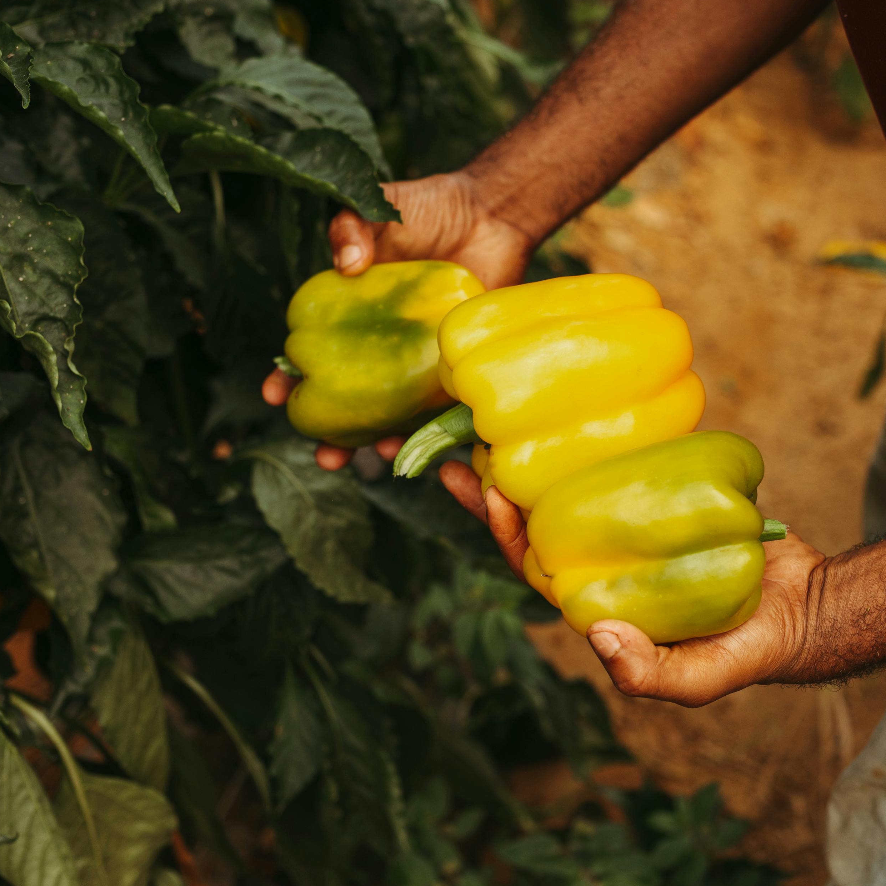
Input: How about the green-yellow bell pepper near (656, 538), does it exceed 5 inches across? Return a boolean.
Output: false
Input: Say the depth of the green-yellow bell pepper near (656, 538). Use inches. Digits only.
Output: 26.9
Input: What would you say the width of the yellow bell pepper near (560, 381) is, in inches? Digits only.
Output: 3.4
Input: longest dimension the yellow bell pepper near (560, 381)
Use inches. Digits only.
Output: 5.7
